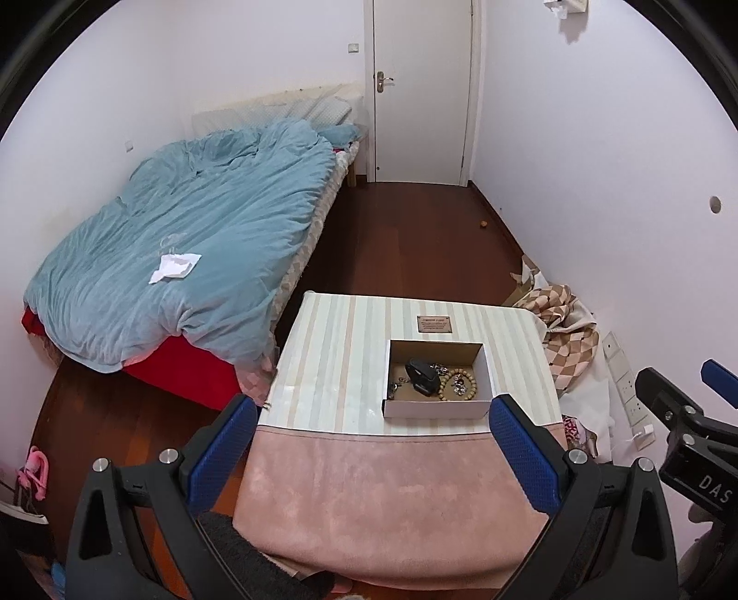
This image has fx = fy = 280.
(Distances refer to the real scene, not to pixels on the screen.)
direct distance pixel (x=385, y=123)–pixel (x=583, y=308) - 205 cm
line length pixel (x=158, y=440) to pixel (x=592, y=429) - 153 cm
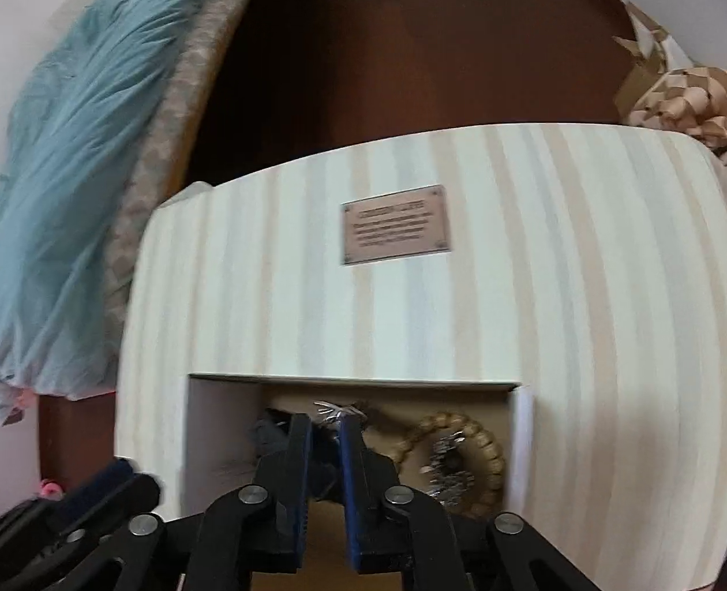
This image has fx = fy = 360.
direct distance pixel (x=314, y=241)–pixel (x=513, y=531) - 23 cm
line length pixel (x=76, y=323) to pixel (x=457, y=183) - 42 cm
